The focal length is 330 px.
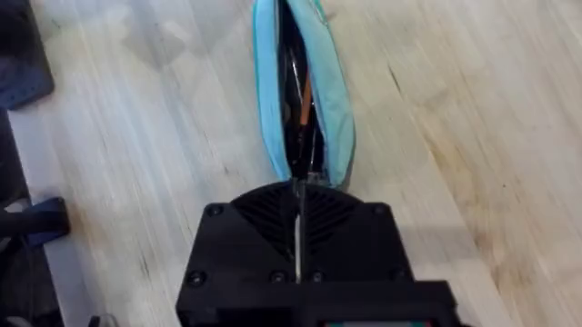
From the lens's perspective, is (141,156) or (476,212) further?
(141,156)

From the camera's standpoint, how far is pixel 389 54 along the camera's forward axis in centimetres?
36.7

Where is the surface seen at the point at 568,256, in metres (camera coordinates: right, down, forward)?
(0.265, 0.095, 0.321)

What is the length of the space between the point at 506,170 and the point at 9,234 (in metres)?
0.511

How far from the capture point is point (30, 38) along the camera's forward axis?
1.352ft

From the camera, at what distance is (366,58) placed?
0.370m

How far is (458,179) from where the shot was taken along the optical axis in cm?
34.2

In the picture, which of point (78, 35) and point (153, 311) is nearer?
point (153, 311)

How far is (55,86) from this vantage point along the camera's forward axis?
1.350 feet

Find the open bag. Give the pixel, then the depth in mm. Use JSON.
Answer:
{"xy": [332, 100], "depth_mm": 311}

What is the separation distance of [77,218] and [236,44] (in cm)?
27.5

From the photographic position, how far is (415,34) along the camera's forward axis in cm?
36.7

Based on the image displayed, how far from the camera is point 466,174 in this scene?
0.342 m

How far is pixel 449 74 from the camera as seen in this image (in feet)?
1.171

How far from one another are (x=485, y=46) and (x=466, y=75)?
0.038 meters

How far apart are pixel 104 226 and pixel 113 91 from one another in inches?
6.34

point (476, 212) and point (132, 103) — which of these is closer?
point (476, 212)

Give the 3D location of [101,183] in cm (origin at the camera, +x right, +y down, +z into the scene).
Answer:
(-22.6, 2.9, 38.8)
